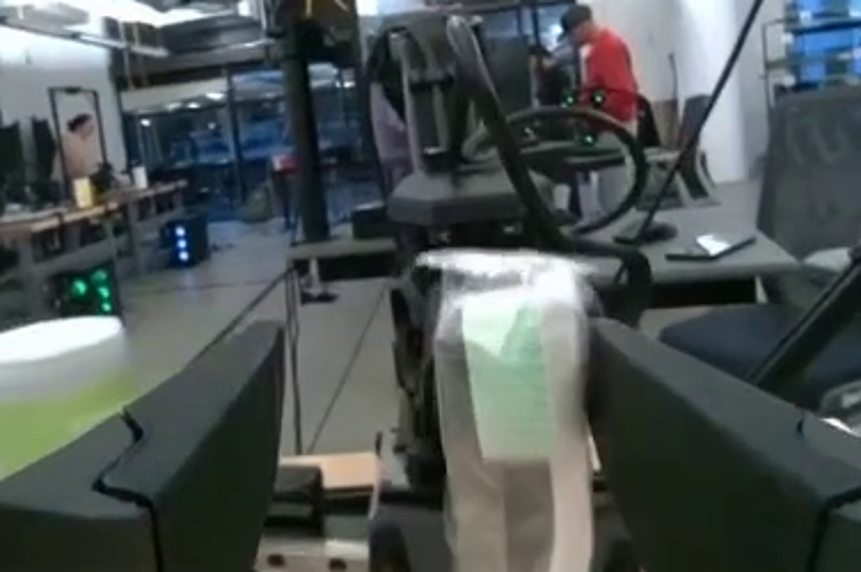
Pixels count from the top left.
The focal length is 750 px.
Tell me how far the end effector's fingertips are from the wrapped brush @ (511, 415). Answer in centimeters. That's about 1.7 cm.
